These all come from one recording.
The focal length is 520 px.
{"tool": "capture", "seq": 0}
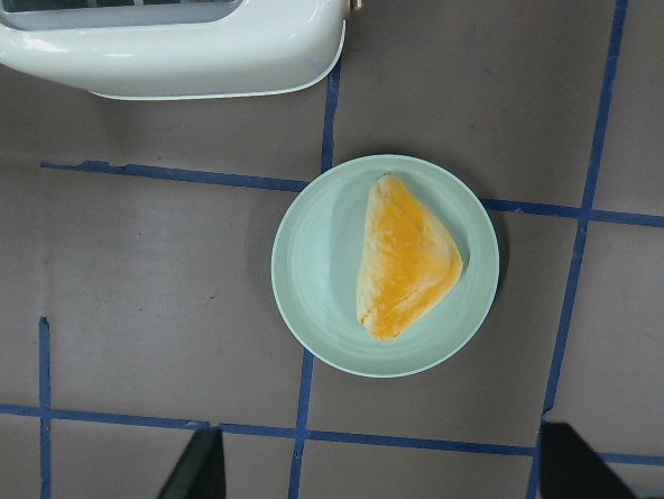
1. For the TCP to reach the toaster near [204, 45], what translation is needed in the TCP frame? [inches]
3.4 inches to the left, 6.1 inches up and 5.5 inches forward.
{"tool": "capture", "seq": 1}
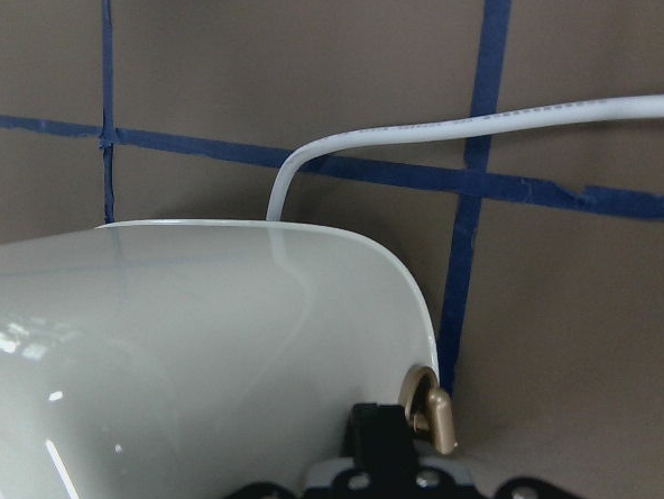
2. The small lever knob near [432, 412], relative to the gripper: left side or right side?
Right.
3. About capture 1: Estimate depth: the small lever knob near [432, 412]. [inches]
7.6 inches.
